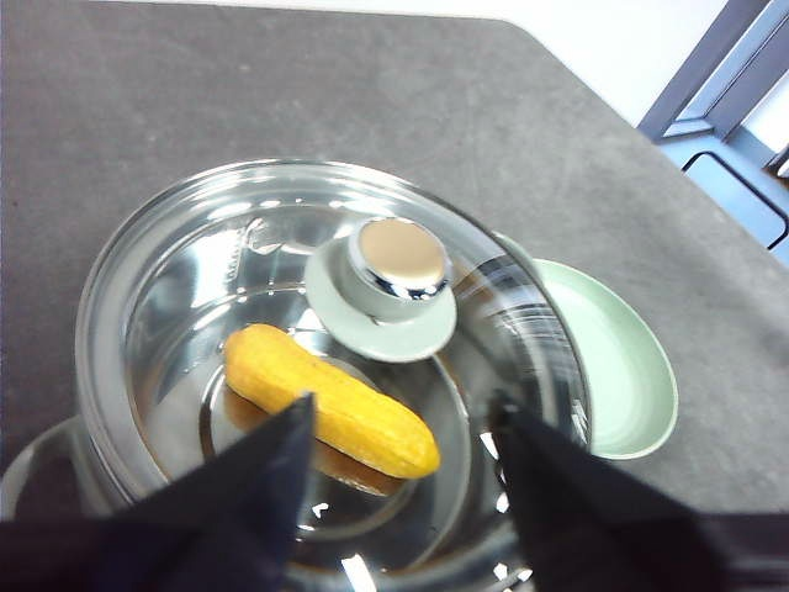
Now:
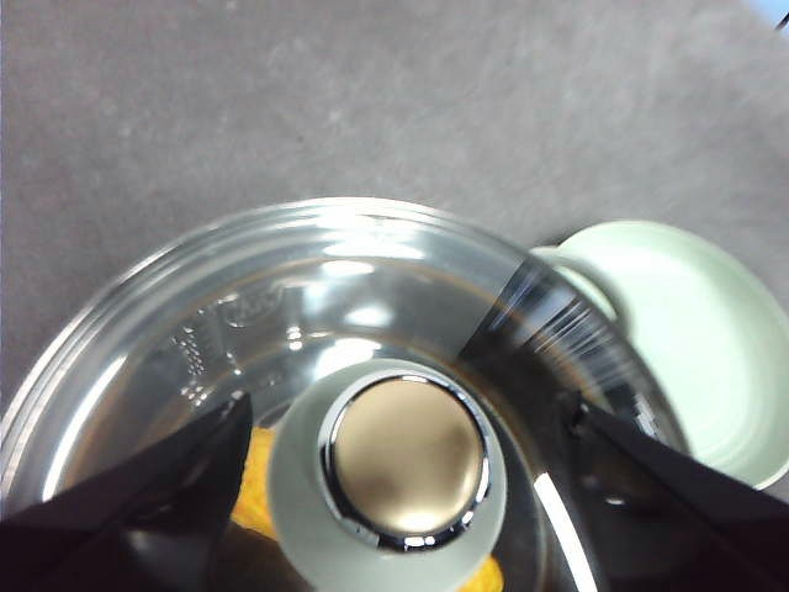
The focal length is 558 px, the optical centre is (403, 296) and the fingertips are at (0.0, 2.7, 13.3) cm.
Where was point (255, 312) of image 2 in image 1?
[272, 244]
